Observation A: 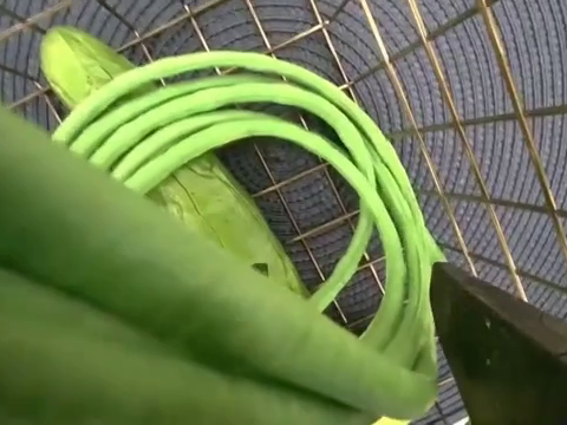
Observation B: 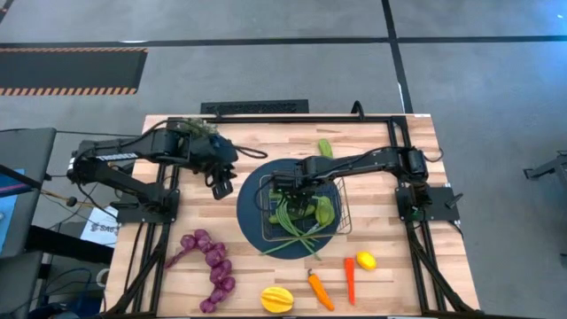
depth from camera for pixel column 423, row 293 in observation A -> ~15.7 cm.
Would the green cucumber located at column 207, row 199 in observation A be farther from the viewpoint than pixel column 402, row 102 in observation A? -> No.
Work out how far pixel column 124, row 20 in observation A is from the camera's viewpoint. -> ~17.5 cm.
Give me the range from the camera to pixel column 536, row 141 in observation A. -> ~18.3 cm.
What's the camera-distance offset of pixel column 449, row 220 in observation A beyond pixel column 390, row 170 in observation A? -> ~2.7 cm.
